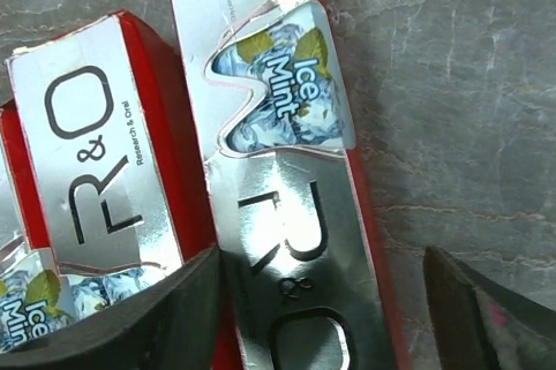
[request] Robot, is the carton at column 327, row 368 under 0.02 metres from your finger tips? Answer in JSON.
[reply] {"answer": false}
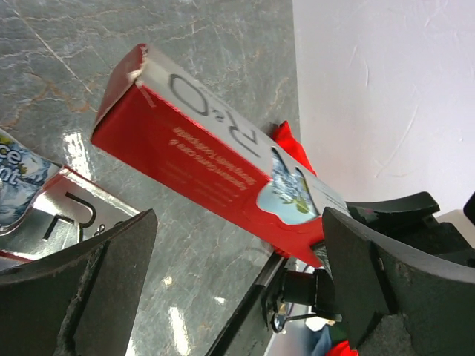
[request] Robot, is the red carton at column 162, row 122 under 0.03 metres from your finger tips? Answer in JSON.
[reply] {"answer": false}
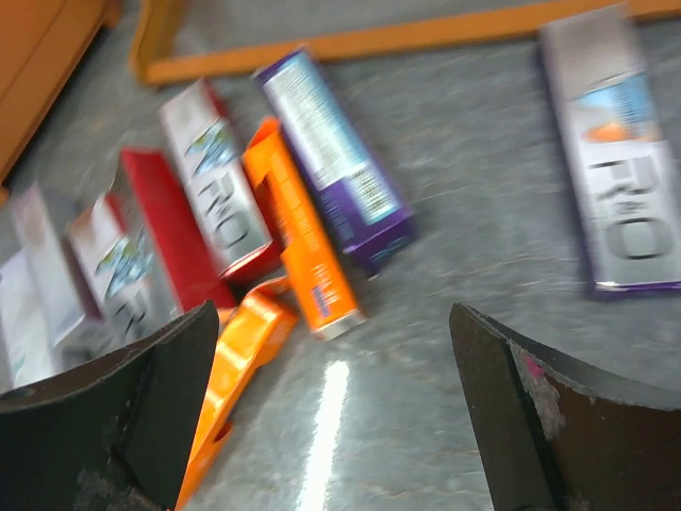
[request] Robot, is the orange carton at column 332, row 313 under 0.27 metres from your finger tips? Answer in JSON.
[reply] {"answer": true}
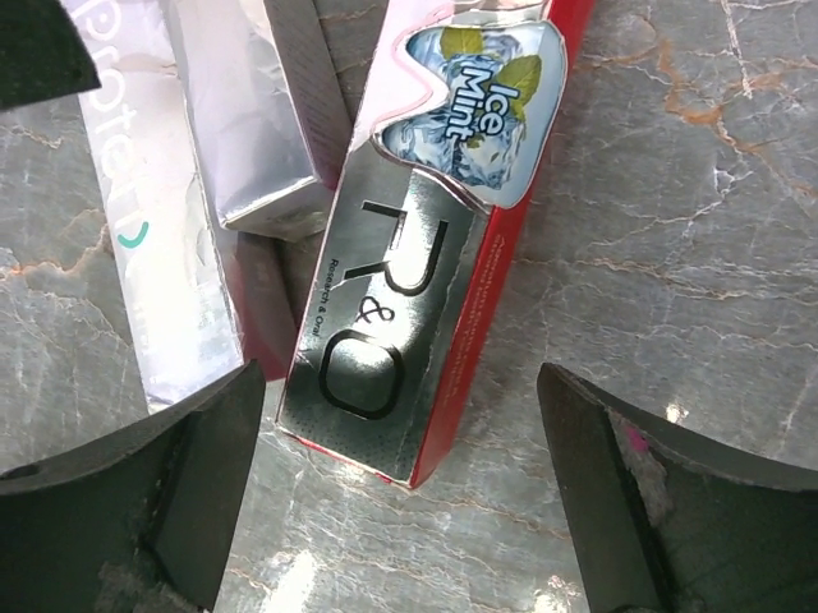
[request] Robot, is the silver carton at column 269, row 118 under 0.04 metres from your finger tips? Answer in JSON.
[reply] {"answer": false}
